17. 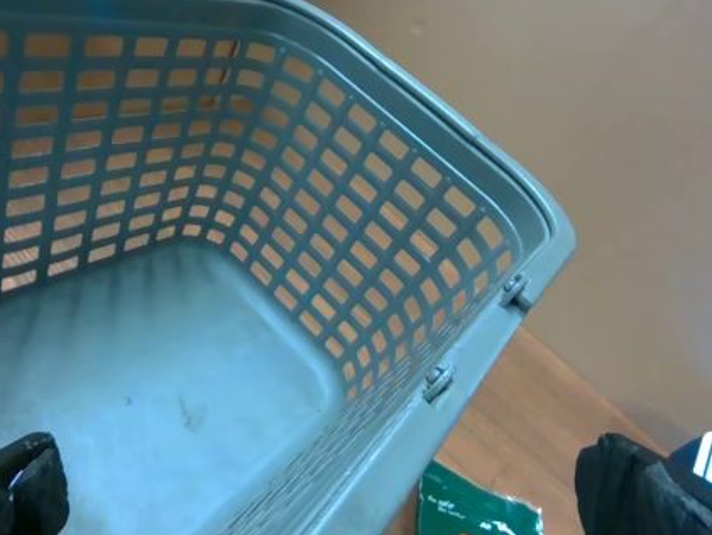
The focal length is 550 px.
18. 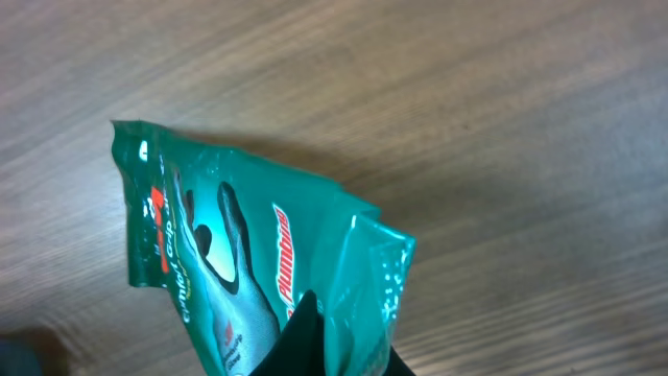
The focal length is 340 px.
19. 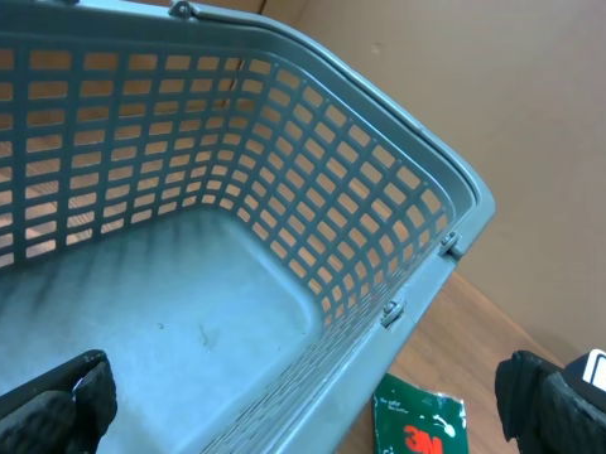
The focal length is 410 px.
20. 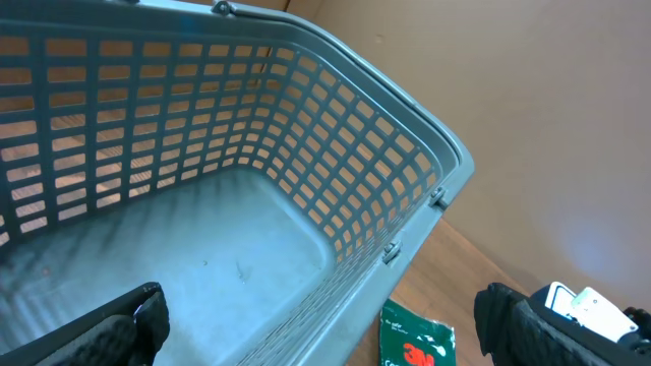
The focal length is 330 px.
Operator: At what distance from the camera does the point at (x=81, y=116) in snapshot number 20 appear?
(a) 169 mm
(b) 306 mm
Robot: b
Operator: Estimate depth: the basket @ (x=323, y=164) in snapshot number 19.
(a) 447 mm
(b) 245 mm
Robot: a
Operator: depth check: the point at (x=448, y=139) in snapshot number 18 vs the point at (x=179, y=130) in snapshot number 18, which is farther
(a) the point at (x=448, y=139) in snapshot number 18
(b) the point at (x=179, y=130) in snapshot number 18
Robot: b
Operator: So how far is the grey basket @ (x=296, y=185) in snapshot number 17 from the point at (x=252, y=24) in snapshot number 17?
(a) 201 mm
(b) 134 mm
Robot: b
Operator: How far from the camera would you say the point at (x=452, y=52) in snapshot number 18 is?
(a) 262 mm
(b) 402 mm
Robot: a
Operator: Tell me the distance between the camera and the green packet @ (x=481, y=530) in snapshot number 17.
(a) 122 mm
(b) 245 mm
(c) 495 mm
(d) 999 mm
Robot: c
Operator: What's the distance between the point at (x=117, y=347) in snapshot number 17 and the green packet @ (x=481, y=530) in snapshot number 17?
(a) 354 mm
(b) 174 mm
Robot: a
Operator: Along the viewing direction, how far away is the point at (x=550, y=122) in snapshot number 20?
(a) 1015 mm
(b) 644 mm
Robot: b
